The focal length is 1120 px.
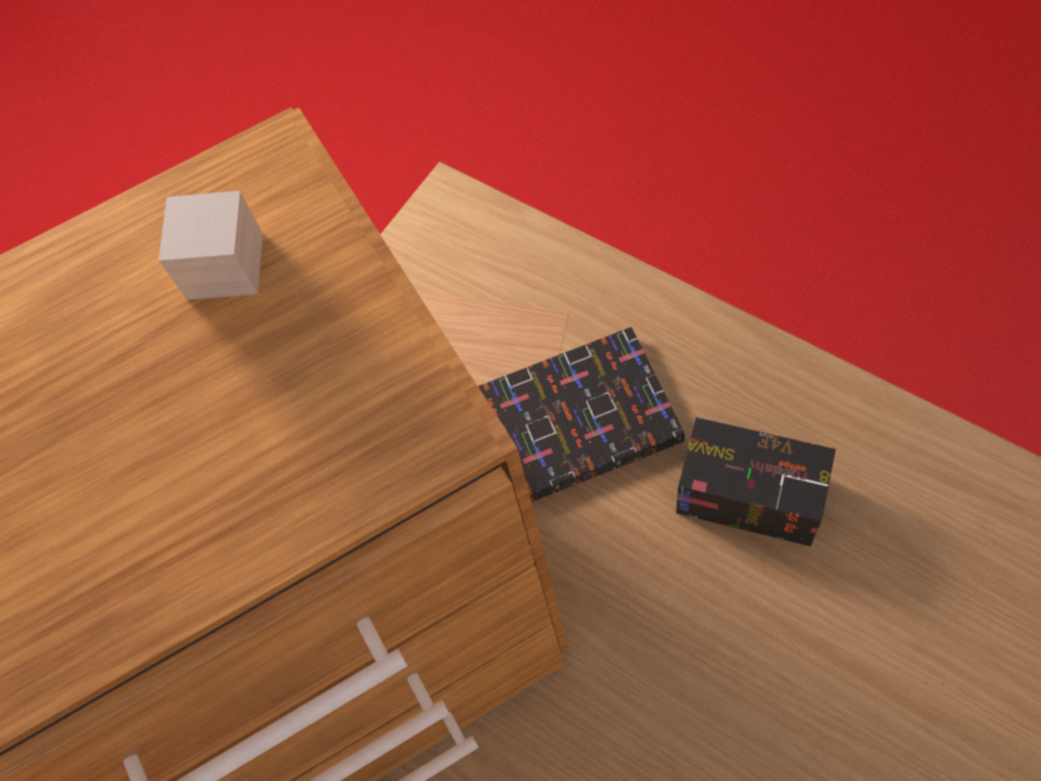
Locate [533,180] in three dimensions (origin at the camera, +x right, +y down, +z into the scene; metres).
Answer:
(0.022, -0.375, 1.989)

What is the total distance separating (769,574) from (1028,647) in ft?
0.73

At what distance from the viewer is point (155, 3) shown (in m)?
2.27

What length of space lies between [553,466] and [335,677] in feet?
1.34

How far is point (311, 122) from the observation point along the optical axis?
2097mm

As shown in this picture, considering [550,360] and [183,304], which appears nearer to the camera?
[183,304]

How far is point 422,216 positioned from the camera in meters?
1.22

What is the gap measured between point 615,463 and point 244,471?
51.9cm

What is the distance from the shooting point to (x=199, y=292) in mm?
640

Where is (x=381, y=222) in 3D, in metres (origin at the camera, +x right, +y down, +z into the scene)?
(-0.247, -0.298, 1.981)

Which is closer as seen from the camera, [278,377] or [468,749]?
[278,377]

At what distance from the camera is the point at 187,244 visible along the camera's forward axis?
61.2 centimetres

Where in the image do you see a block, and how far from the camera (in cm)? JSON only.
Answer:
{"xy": [211, 245], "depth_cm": 61.0}

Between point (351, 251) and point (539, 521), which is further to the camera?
point (539, 521)

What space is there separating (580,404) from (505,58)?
4.024ft

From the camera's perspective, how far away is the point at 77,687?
55.2 centimetres

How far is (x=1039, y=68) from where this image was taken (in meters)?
1.99

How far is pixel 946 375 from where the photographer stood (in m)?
1.75
